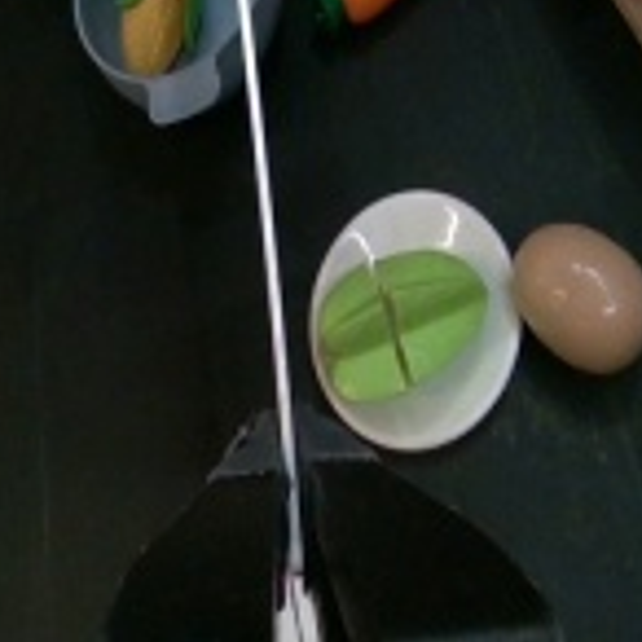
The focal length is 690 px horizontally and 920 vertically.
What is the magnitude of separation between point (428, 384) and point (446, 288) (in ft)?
0.115

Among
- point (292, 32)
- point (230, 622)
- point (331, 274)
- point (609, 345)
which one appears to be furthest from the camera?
point (292, 32)

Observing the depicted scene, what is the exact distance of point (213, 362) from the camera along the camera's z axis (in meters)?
0.367

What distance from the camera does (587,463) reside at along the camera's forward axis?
1.019ft

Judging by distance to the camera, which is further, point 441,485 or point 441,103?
point 441,103

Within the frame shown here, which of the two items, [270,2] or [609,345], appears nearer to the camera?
[609,345]

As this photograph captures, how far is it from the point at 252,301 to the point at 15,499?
0.513ft

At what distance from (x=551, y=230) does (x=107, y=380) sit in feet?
0.773

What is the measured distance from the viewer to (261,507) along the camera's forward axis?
96mm

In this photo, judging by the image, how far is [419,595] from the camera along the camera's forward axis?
8.0 centimetres

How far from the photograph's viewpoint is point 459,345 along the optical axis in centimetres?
31.5

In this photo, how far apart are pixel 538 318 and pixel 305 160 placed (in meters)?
0.149

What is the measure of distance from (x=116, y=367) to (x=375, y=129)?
17.5 cm

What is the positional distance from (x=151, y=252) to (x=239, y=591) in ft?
1.102

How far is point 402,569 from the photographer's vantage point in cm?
8.4

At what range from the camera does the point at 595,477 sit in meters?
0.308

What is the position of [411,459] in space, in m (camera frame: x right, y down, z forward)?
(0.042, 0.049, 0.327)

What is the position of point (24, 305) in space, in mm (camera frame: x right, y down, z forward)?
(-181, -7, 407)

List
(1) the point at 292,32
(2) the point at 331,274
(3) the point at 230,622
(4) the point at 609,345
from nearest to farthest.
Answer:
(3) the point at 230,622, (4) the point at 609,345, (2) the point at 331,274, (1) the point at 292,32

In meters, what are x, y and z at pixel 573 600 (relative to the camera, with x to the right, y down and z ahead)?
(0.106, 0.088, 0.295)

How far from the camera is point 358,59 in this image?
40.6 cm

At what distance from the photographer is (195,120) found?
16.53 inches

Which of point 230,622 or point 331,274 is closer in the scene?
point 230,622
